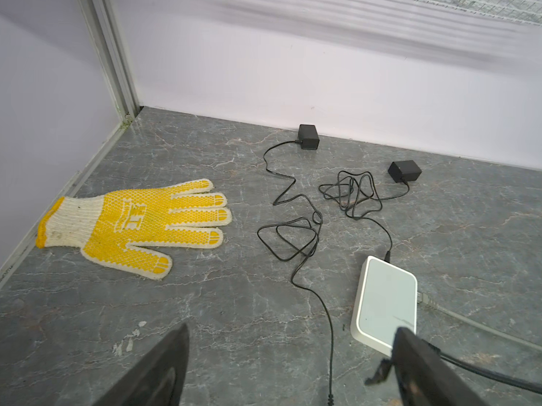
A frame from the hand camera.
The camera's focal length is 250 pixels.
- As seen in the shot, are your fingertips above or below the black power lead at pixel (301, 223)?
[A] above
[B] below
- B
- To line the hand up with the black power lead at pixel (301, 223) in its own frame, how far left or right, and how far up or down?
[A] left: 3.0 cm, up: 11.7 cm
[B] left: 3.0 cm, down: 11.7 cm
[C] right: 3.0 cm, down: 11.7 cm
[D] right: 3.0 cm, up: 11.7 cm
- C
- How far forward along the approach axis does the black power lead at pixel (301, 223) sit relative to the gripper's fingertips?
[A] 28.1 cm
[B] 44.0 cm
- A
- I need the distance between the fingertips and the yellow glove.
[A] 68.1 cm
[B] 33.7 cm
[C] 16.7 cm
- B
